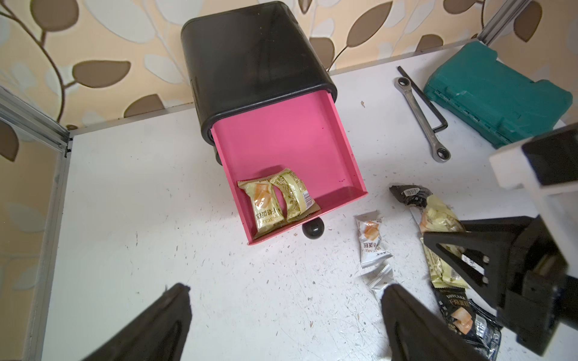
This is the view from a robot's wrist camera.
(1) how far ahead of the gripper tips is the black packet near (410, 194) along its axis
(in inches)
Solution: approx. 9.9 inches
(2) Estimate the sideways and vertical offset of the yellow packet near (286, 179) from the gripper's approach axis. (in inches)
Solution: left by 0.1 inches / down by 1.3 inches
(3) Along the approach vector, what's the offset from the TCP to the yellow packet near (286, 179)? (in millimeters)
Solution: approx. 173 millimeters
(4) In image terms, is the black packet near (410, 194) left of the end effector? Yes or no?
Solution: no
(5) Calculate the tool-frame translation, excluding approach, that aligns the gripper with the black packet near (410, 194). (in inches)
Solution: right by 8.7 inches / down by 3.9 inches
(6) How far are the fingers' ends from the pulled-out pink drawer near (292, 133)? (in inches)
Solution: approx. 9.5 inches
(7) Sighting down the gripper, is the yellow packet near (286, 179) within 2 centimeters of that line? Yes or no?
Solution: no
